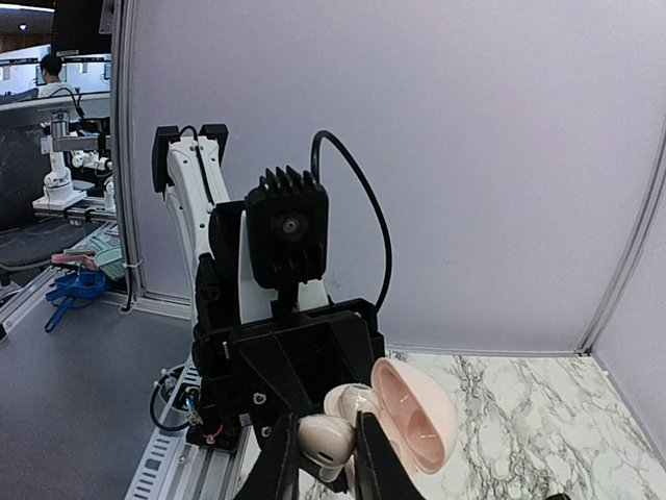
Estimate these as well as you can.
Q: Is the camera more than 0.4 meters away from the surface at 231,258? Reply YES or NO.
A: NO
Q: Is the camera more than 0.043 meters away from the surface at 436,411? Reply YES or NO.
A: YES
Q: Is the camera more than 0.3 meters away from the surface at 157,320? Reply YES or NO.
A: YES
